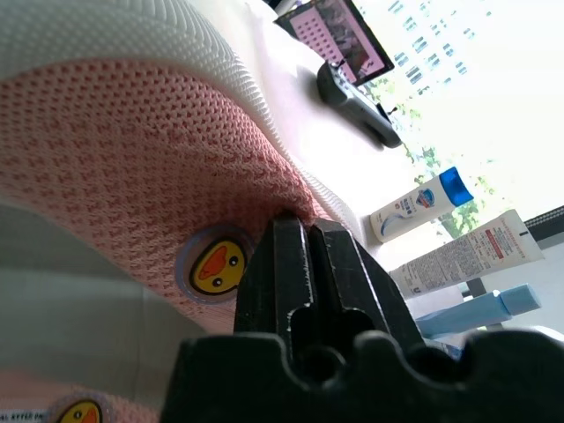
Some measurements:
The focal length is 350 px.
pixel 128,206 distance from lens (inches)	3.5
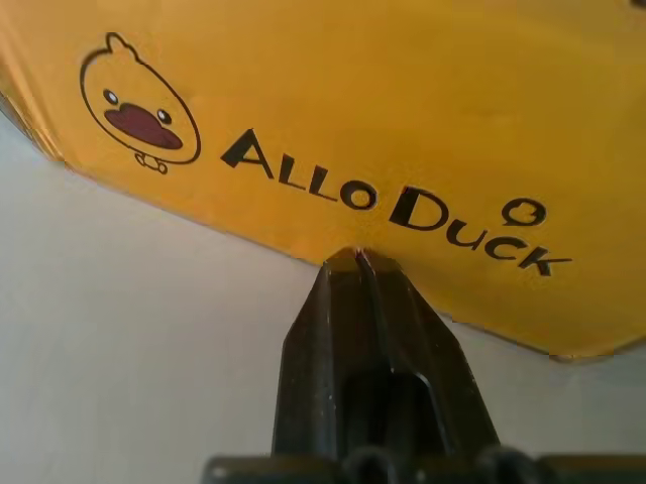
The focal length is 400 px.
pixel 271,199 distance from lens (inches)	3.7
